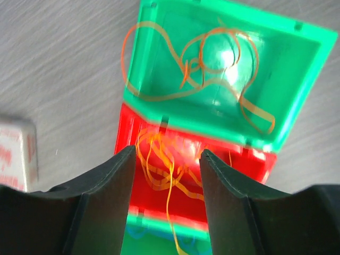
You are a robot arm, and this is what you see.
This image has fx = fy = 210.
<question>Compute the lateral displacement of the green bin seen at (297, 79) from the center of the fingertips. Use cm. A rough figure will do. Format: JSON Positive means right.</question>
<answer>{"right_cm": 12}</answer>
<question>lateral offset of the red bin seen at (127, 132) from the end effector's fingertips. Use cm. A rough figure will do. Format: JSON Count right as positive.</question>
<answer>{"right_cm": -5}</answer>
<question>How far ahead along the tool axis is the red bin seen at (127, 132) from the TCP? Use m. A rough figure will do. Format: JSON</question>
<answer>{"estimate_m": 0.08}</answer>
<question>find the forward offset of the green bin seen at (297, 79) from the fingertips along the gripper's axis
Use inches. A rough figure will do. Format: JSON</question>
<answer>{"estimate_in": 3}</answer>
